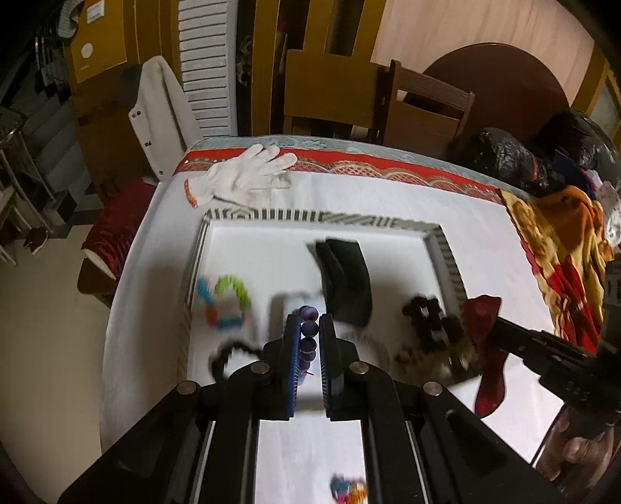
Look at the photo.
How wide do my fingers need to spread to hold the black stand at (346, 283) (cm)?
5.6
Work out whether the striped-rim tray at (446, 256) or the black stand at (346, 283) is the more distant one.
striped-rim tray
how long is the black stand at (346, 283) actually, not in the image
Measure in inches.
4.2
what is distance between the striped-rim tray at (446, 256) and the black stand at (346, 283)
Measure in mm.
164
